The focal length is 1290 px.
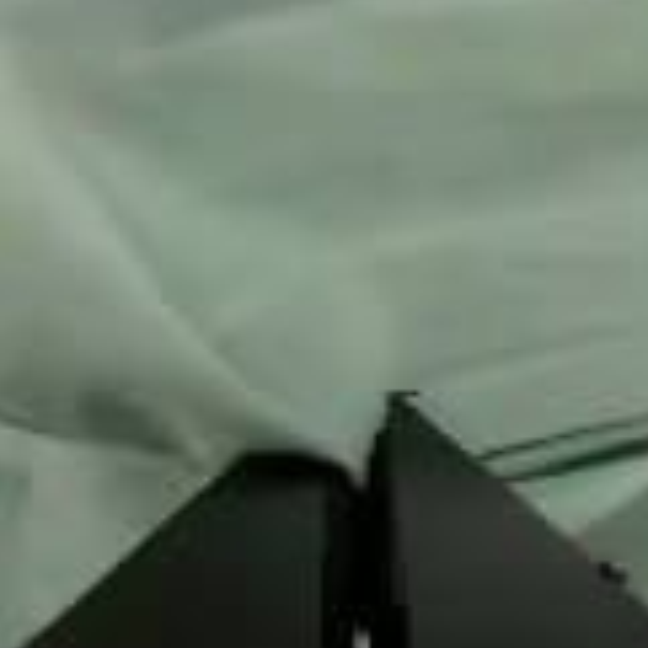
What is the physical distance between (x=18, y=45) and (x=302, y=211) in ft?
0.202

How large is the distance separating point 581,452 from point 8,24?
13.9cm

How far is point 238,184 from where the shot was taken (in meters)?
0.249

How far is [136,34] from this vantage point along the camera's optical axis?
24.2cm

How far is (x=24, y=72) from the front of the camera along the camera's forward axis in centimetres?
23.7

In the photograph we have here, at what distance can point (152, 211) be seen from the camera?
9.56 inches

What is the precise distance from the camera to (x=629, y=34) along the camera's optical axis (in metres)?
0.260

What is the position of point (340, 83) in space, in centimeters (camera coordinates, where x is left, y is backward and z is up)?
(-0.3, -25.0, 4.7)

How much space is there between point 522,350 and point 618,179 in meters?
0.041

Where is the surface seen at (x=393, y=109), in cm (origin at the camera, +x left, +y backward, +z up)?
(-1.4, -25.3, 4.2)

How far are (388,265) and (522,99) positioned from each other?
4.4 centimetres

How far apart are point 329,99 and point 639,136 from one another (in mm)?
66

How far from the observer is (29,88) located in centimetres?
23.7

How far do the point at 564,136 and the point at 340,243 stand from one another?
52 millimetres

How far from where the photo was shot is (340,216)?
25.3 centimetres

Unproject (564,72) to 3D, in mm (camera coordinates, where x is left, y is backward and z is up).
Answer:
(-49, -259, 51)

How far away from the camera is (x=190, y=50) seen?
0.803ft

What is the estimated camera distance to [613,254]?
0.263 m
